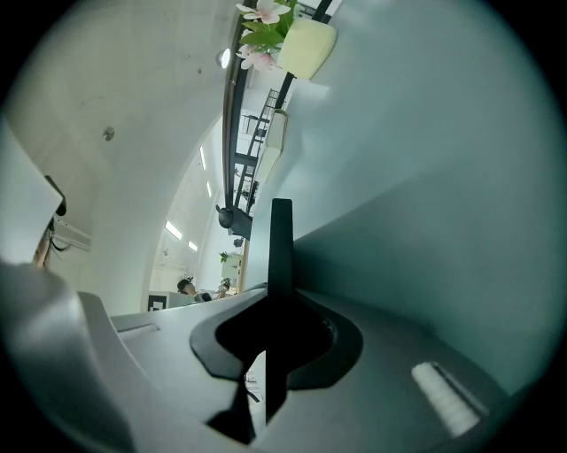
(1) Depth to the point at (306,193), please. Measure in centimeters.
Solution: 14.2
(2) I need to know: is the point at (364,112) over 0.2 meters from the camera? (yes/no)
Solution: No.
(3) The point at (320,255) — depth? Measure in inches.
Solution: 4.0
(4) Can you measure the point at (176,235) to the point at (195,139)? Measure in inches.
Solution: 103.8
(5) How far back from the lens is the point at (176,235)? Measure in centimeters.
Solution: 321.4
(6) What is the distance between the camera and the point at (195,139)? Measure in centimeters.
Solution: 223.9
